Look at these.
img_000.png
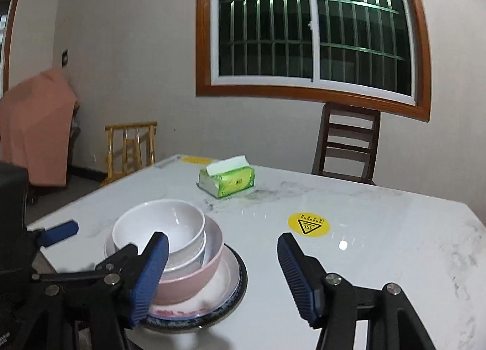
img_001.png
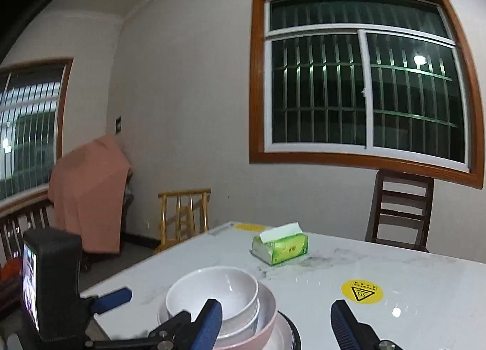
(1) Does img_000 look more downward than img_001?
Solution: yes
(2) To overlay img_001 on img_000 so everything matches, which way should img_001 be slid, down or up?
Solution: up
